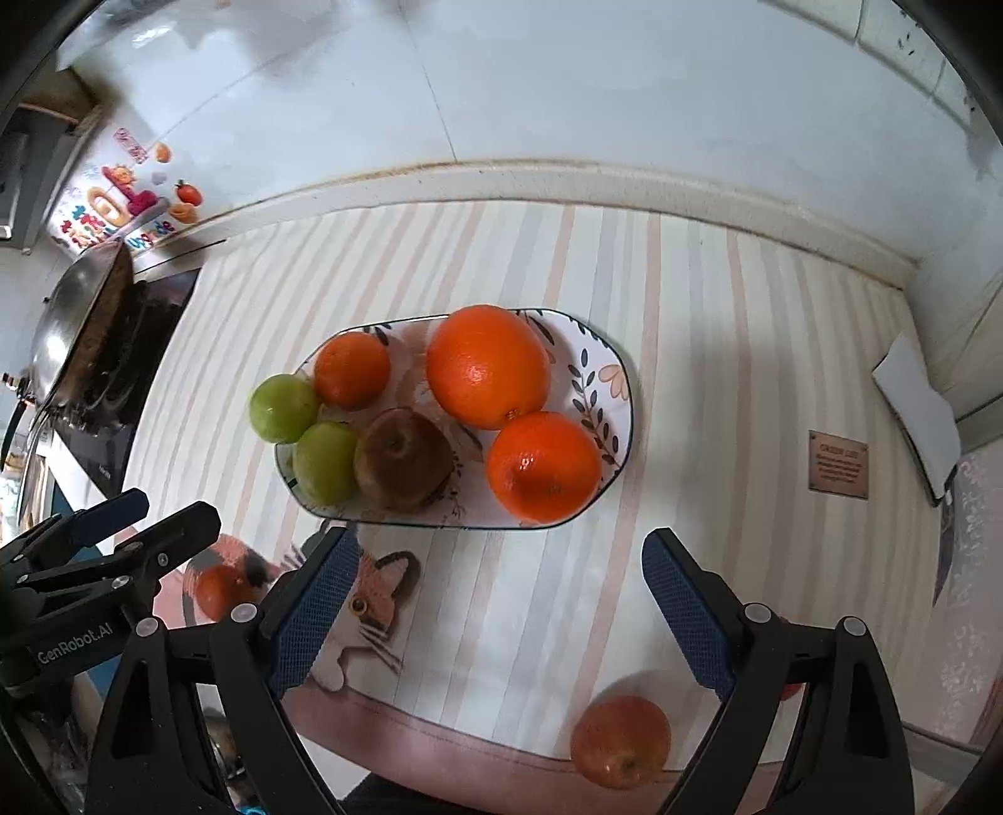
### If you counted objects on each side of the photo's vertical midline, which side's count, right or left, would leave out the reddish fruit at pixel column 220, row 587?
[A] right [B] left
A

### To widen the gap between the reddish fruit at pixel column 220, row 587 and the orange at pixel column 486, row 360 by nudging only the orange at pixel column 486, row 360, which side of the orange at pixel column 486, row 360 do you touch, left or right, in the camera's view?
[A] left [B] right
A

